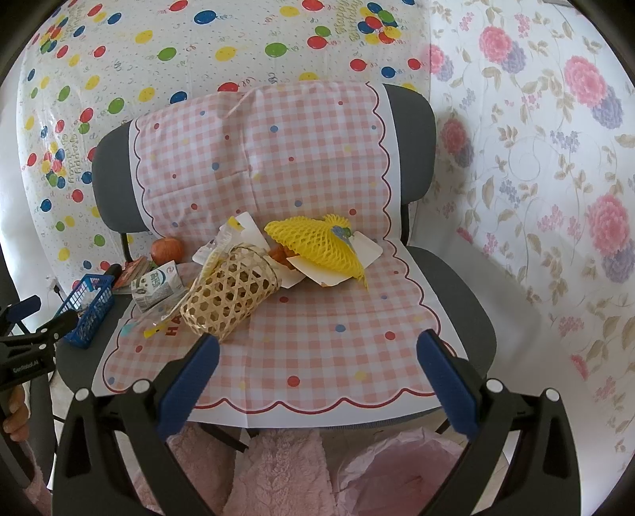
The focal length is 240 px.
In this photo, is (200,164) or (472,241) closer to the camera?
(200,164)

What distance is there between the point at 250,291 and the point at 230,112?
344mm

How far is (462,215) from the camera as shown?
24.02 inches

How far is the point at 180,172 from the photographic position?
0.414m

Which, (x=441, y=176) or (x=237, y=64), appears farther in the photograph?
(x=441, y=176)

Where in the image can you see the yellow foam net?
(318, 246)

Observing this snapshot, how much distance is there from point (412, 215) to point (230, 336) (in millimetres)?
769

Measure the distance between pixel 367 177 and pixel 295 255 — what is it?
0.723 feet

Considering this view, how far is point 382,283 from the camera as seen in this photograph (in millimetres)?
419

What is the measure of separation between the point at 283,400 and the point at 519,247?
58.1 centimetres

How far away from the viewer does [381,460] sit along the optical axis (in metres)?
0.344

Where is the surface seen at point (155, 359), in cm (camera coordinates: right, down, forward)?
(-24.0, 13.6, 28.8)

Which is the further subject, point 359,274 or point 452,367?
point 359,274

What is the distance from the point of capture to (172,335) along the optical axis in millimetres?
325

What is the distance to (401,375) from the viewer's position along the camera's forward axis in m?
0.277

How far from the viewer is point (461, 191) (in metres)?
0.590

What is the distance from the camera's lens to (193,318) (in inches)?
10.12

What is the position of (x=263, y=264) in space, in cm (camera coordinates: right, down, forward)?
(-7.2, -0.4, 32.6)
